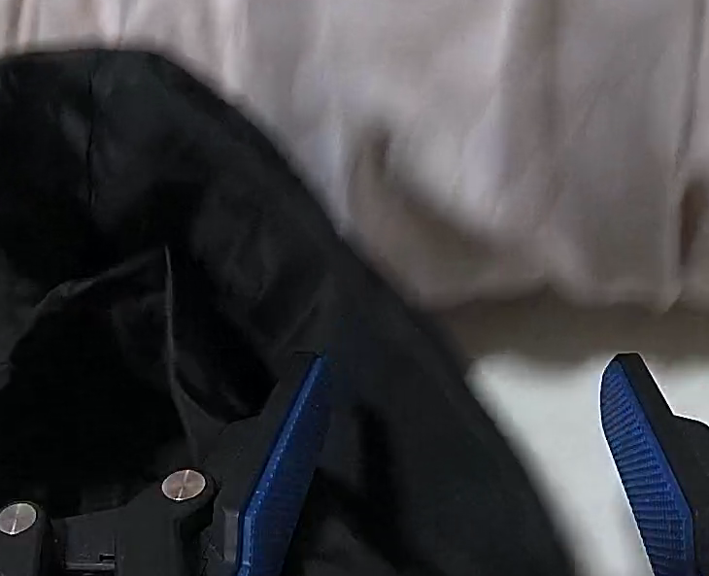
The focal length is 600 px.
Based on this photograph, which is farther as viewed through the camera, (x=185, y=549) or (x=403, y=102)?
(x=403, y=102)

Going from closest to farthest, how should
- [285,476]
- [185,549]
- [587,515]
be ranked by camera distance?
[185,549], [285,476], [587,515]

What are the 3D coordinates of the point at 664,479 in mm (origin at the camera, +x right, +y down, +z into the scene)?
(45, 30, 78)

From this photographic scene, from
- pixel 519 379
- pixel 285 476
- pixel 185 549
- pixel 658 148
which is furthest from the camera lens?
pixel 519 379

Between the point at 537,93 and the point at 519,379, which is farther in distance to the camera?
the point at 519,379

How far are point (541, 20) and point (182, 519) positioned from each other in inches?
4.62

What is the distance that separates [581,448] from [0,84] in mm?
231

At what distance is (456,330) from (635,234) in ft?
0.348

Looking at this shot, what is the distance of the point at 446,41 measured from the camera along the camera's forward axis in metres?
0.127

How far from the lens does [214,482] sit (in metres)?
0.086

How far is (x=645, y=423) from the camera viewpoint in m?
0.090

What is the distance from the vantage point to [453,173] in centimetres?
14.5

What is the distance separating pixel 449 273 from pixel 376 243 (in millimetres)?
25

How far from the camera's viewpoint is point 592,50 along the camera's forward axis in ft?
0.377

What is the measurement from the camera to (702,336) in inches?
7.72

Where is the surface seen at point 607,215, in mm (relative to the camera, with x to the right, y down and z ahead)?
(63, -18, 140)

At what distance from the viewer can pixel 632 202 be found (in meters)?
0.135

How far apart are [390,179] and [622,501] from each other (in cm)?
13.5

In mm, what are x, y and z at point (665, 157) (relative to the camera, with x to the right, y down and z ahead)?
(72, -29, 123)

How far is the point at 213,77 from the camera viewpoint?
0.168 m

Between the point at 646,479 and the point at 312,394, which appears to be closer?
the point at 646,479

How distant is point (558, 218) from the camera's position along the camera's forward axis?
145 millimetres

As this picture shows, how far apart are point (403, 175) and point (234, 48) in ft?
0.206
